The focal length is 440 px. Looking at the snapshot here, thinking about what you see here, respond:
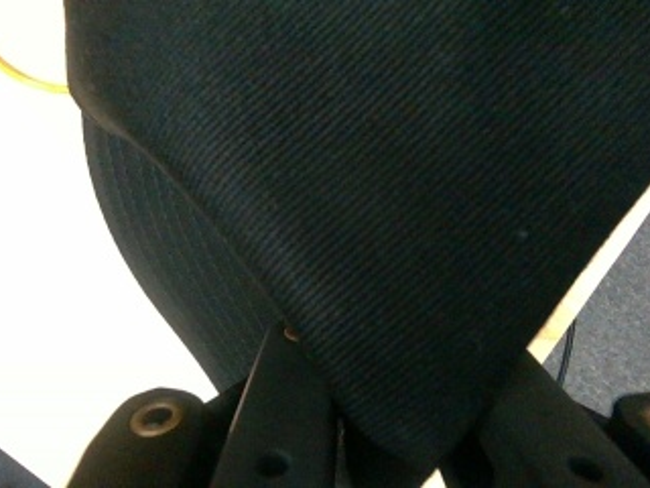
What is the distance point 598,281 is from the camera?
26.3 cm

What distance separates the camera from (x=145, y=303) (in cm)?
26.5

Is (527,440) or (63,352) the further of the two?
(63,352)

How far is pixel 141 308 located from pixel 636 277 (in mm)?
929

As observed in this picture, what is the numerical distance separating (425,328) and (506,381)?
0.053ft

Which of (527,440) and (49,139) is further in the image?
(49,139)

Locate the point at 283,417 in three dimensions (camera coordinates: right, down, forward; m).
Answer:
(-0.006, 0.024, 0.062)

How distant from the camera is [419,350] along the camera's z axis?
0.214 feet

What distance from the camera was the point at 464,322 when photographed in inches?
2.53

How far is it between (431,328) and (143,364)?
9.52 inches

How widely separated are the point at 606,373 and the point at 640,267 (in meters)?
0.22

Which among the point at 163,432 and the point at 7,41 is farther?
the point at 7,41

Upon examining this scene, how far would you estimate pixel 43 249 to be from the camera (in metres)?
0.27

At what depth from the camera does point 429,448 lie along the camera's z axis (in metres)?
0.07

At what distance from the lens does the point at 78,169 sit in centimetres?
26.9

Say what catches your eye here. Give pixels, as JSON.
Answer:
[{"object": "dark cloth", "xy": [419, 153]}]

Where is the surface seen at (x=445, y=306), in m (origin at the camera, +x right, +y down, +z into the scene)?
(0.018, 0.009, 0.064)

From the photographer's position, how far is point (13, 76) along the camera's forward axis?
0.890 ft
